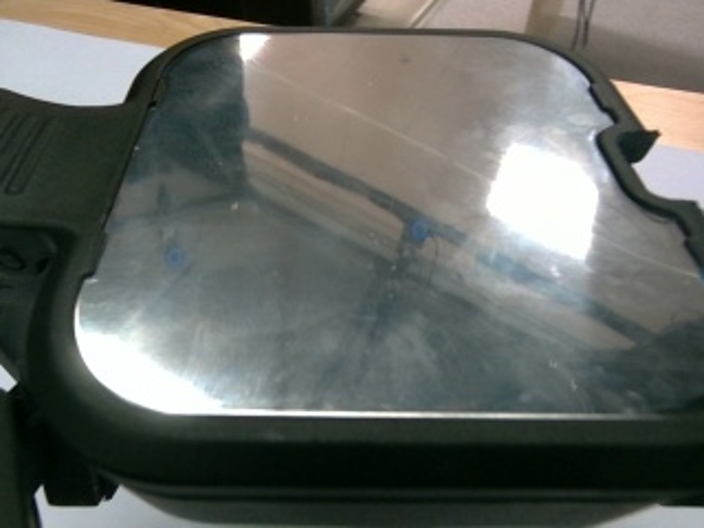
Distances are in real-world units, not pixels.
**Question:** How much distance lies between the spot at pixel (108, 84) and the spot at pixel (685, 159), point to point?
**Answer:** 355 millimeters

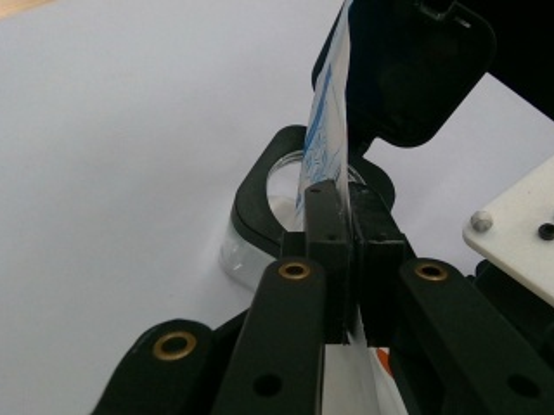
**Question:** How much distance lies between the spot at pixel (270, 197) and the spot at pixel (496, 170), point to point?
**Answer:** 272 millimeters

